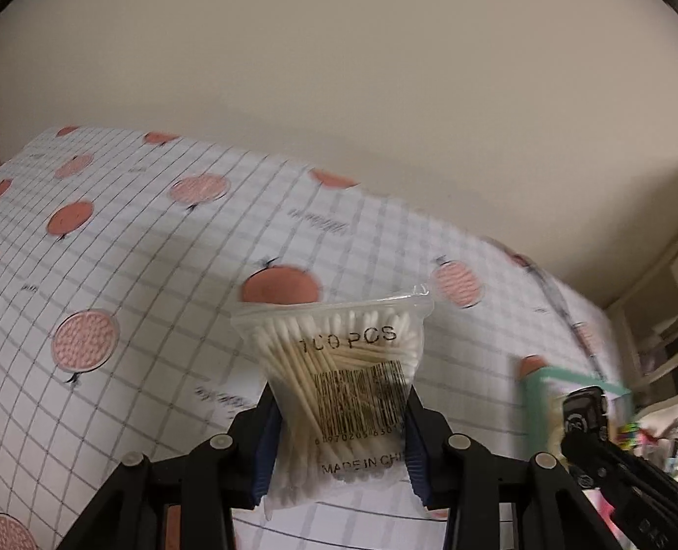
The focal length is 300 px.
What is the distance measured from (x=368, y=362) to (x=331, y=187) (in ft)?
1.004

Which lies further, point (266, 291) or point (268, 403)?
point (266, 291)

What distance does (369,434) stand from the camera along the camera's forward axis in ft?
0.296

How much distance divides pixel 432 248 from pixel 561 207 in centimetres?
26.9

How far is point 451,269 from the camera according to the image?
1.105ft

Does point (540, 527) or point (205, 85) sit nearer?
point (540, 527)

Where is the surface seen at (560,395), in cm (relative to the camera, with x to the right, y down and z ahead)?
(25.7, 13.0, 25.7)

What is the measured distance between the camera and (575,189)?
0.358 metres

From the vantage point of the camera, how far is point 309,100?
0.386m

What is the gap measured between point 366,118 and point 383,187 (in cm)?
11.7

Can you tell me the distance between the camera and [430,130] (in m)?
0.379

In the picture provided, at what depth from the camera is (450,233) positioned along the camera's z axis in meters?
0.380

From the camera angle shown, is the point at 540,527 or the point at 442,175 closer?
the point at 540,527

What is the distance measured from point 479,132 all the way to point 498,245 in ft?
0.549

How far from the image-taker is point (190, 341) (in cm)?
20.8

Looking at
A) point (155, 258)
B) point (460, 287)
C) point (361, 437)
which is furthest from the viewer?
point (460, 287)

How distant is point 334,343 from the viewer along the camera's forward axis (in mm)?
107

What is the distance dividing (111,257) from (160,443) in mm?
185

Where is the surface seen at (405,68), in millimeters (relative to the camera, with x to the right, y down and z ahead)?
(86, -277, 325)

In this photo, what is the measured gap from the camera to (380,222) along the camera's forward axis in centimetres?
35.4

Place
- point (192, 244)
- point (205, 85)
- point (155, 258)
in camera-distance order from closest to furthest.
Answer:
point (155, 258), point (192, 244), point (205, 85)

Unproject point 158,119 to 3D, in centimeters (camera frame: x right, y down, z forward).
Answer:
(-32.5, -29.8, 42.9)

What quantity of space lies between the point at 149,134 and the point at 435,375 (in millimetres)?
525
